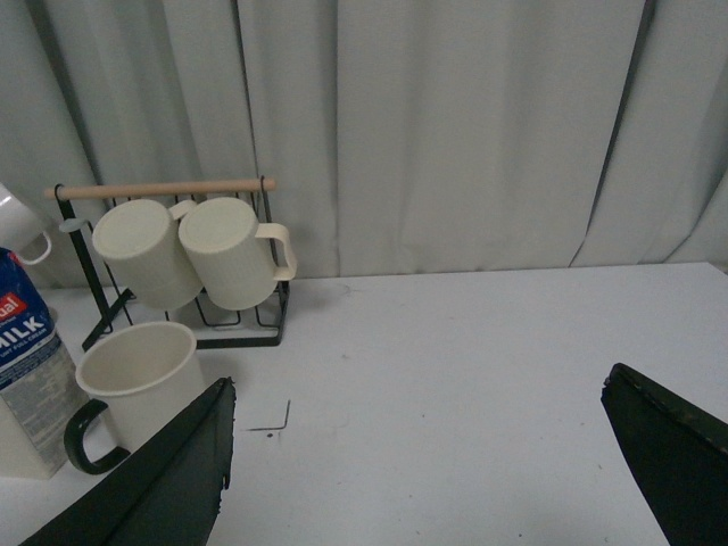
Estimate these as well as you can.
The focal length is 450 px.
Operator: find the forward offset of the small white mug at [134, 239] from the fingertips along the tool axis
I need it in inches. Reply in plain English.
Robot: About 12.2 inches along the axis.
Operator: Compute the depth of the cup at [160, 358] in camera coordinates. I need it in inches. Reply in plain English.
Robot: The camera is 16.8 inches from the cup at [160, 358].
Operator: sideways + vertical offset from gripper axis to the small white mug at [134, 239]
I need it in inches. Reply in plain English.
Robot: Aligning the claw with the small white mug at [134, 239] in the gripper's own frame takes 8.9 inches to the left and 4.4 inches down.
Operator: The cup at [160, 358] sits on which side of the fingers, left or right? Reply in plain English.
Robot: Left!
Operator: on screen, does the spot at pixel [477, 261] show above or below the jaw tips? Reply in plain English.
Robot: In the image, the spot at pixel [477, 261] is above the jaw tips.
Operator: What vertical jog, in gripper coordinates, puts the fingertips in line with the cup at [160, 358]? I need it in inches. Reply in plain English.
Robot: The up/down offset of the cup at [160, 358] from the tool axis, in the tool frame, is 8.3 inches down.
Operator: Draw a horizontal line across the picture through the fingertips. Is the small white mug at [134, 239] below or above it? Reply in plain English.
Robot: In the picture, the small white mug at [134, 239] is above the fingertips.
